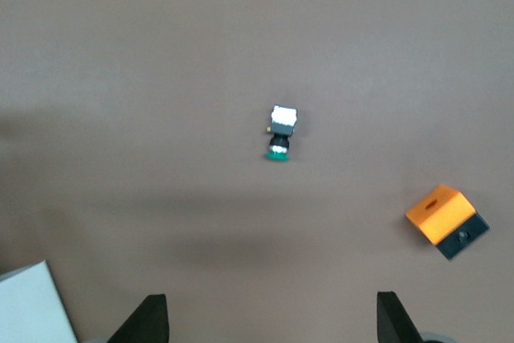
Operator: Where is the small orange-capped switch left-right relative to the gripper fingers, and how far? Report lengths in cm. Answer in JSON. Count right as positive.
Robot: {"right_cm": 21.2}
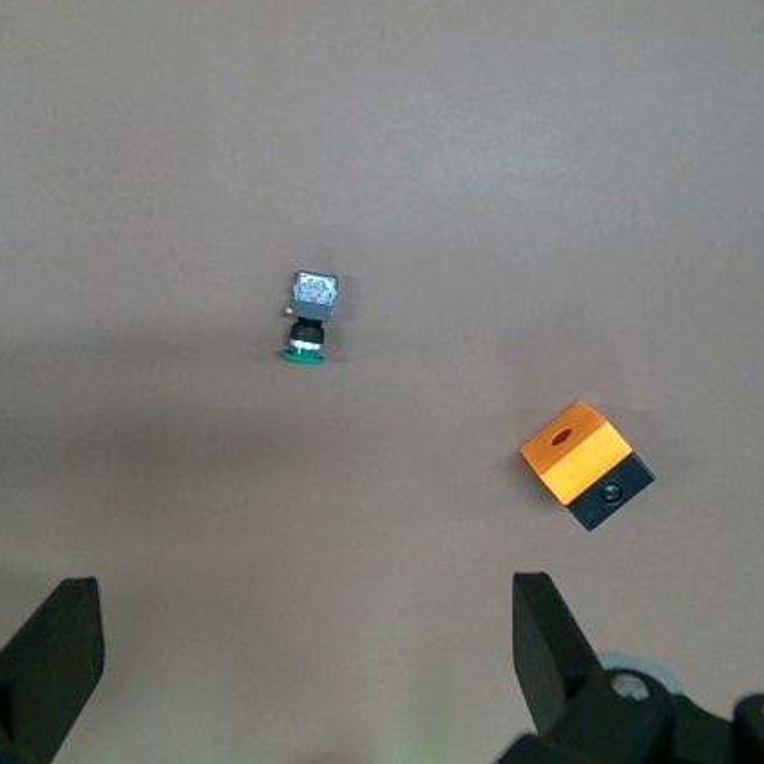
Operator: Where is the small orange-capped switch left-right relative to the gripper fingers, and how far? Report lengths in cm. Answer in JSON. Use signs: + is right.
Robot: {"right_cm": 19.8}
